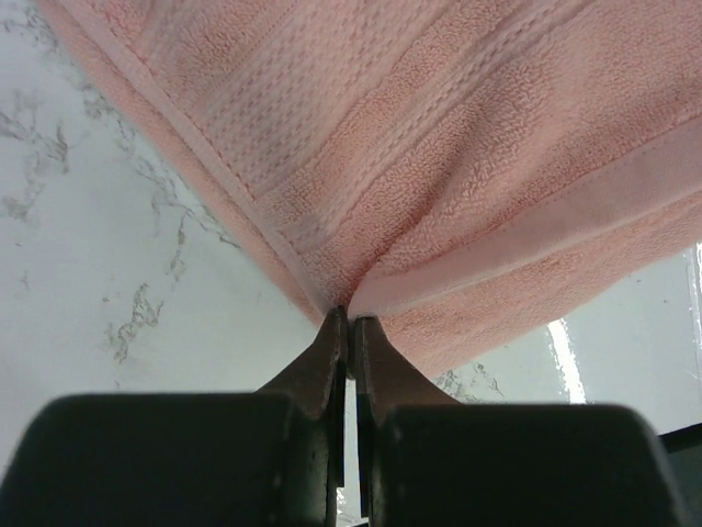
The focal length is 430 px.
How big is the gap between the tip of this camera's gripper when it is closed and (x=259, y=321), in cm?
3.9

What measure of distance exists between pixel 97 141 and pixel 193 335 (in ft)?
0.25

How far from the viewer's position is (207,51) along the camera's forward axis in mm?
122

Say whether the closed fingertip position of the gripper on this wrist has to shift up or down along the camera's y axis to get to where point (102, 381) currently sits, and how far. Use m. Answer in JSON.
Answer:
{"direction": "down", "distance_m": 0.030}

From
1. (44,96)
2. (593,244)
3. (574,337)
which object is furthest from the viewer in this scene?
(574,337)

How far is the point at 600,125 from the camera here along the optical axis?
0.443ft

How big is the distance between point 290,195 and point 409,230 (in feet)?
0.13

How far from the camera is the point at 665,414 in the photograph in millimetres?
191

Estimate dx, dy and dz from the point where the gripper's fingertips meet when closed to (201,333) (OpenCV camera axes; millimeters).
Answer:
(-59, 8, 18)

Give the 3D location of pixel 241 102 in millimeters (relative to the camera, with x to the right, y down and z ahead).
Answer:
(-34, -48, 128)

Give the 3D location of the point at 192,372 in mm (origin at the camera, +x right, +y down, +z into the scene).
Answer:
(-67, 44, 175)

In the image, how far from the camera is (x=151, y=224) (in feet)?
0.48

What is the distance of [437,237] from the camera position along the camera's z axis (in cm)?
14.2

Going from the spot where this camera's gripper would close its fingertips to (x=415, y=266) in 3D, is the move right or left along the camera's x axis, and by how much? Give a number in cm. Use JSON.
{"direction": "right", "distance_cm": 2.1}

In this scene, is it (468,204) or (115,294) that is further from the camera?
(115,294)

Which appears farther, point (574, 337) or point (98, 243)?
point (574, 337)

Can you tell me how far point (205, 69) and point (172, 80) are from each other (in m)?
0.01

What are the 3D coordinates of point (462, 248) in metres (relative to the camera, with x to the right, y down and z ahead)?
(0.035, -0.006, 0.145)

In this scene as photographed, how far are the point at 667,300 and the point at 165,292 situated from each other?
19.1cm

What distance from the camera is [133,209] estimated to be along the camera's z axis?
0.474 feet

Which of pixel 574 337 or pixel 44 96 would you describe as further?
pixel 574 337

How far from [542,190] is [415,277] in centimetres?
5.1

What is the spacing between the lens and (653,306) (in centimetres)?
16.6

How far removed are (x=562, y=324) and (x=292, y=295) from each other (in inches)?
4.16

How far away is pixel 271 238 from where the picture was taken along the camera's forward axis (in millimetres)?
146

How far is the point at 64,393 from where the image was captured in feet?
0.59

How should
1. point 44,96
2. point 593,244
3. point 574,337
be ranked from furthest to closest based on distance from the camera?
point 574,337 > point 593,244 > point 44,96
